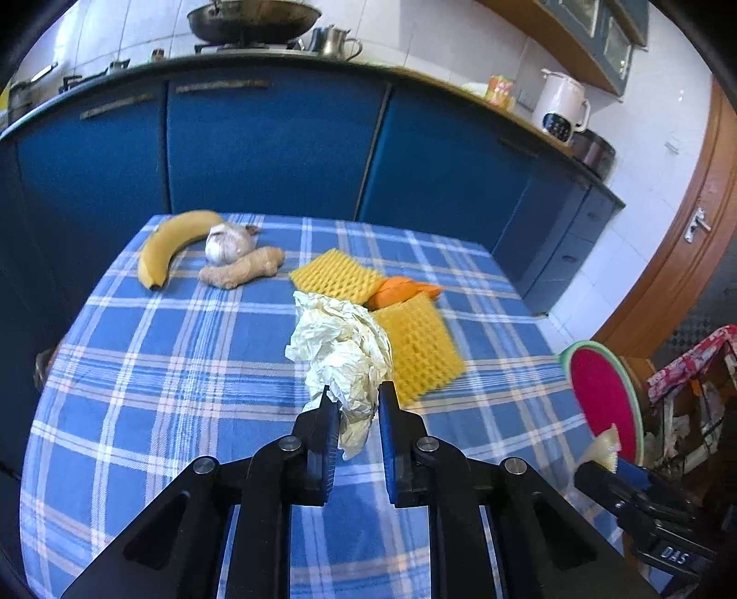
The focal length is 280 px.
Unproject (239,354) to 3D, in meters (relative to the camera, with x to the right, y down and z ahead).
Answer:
(-0.099, 0.031, 0.213)

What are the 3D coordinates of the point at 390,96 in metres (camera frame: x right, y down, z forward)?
(0.050, -0.394, 0.400)

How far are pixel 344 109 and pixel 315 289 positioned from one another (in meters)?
0.359

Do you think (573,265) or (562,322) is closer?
(573,265)

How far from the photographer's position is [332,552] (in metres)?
0.126

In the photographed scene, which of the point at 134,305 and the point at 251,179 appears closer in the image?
the point at 134,305

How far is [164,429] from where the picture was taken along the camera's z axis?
0.498 feet

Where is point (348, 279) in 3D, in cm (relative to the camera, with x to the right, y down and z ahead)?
(-1.2, -3.1, 25.1)

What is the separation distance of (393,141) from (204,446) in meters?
0.548

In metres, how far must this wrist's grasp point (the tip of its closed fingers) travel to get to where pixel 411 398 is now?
0.090

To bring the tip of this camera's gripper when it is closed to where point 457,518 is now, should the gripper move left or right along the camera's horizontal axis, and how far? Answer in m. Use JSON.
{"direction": "right", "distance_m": 0.021}

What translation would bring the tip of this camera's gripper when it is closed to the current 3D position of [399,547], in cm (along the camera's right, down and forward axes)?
(2.4, 11.3, 0.4)

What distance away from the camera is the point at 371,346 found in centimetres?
12.8

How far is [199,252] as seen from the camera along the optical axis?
0.290m

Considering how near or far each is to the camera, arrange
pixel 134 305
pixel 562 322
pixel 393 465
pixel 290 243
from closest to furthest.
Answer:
1. pixel 393 465
2. pixel 134 305
3. pixel 290 243
4. pixel 562 322

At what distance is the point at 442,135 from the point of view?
0.480 m

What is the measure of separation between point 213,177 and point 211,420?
0.424 meters

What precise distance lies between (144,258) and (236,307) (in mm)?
118

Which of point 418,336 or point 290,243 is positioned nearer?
point 418,336

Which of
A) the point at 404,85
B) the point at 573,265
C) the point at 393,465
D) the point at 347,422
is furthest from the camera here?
the point at 573,265

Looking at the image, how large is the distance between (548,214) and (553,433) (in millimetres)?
823

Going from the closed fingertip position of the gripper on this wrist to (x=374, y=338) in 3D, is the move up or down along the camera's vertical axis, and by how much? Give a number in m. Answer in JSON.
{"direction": "up", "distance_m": 0.024}

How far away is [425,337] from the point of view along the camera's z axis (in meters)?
0.230

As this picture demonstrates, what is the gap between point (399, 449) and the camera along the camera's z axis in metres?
0.075

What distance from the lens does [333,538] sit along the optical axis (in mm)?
134

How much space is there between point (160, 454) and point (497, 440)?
0.259 m

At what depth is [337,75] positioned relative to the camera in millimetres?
345
